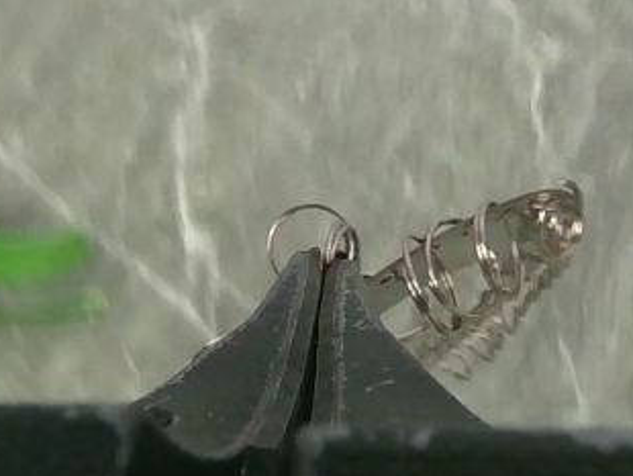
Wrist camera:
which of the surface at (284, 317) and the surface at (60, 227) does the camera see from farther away surface at (60, 227)
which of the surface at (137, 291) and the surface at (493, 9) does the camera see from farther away surface at (493, 9)
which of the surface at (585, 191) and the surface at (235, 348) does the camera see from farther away surface at (585, 191)
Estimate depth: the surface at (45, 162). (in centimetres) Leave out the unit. 40.9
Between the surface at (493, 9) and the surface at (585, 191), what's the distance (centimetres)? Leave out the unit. 13.2
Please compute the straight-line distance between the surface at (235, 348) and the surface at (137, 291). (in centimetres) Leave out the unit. 27.4
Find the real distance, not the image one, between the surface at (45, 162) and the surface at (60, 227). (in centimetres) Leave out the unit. 4.2
